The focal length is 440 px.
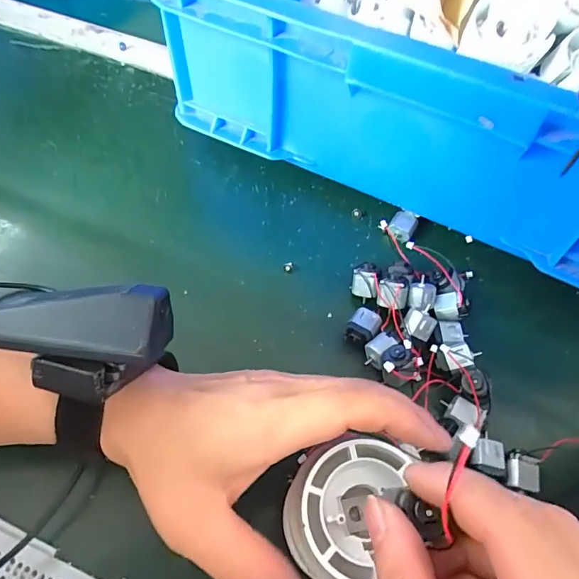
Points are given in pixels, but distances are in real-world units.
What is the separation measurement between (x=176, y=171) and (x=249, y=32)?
134 mm

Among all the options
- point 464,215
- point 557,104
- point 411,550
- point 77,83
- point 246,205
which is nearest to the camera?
point 411,550

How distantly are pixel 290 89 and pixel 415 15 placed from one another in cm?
12.4

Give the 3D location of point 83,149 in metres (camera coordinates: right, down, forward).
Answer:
(-0.180, -0.122, 0.389)

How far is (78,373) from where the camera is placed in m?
0.177

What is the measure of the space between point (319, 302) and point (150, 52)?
336mm

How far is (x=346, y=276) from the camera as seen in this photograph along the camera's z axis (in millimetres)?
330

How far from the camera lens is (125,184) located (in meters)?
0.368

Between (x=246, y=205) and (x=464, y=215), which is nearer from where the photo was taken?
(x=464, y=215)

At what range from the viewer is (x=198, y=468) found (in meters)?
0.174

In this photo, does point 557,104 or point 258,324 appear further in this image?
point 258,324

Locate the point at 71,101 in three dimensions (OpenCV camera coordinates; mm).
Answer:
(-200, -172, 406)

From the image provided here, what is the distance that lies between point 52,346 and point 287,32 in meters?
0.217

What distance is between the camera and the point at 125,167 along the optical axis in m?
0.380

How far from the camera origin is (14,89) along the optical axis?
421 millimetres

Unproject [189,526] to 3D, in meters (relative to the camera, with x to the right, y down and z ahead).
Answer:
(-0.037, 0.089, 0.168)

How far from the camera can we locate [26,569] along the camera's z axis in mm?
234

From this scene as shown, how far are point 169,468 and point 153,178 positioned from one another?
0.258 metres

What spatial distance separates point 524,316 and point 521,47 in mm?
185

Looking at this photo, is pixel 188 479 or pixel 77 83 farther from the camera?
pixel 77 83

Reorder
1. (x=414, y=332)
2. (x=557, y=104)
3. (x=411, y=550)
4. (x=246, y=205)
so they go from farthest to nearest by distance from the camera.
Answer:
1. (x=246, y=205)
2. (x=414, y=332)
3. (x=557, y=104)
4. (x=411, y=550)

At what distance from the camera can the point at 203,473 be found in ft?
0.567

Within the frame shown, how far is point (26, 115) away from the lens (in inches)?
15.84
